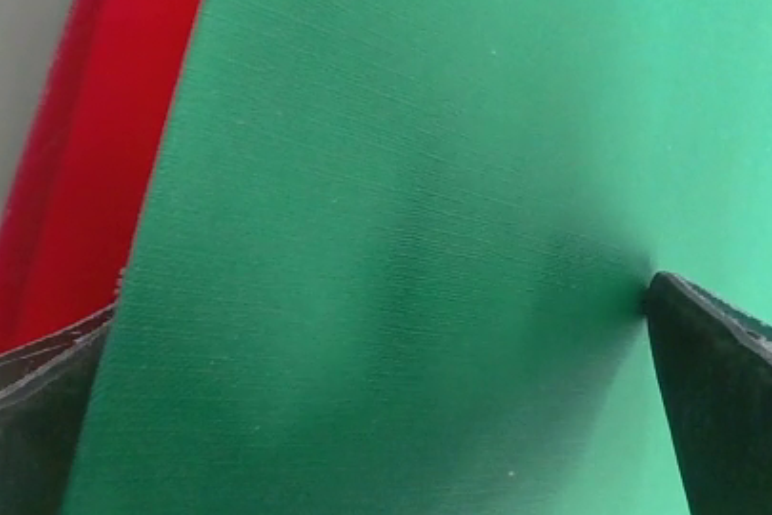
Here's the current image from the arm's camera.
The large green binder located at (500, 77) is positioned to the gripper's right.
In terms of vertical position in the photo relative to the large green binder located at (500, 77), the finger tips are further down.
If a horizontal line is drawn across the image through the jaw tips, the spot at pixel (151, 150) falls above it.
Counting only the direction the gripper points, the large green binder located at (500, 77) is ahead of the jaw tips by 8 mm.
